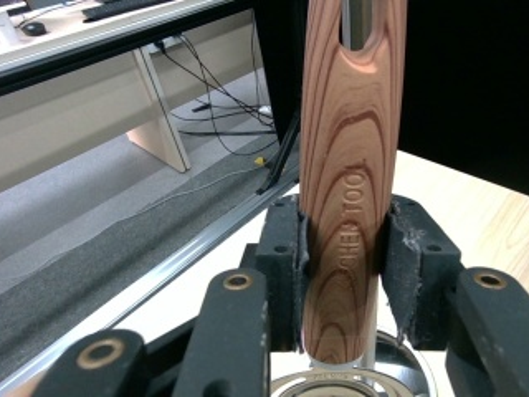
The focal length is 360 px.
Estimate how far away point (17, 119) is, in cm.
126.6
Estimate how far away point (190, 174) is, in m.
1.897
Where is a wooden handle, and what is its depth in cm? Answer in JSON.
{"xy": [352, 80], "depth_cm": 8.0}
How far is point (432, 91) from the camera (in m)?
1.004
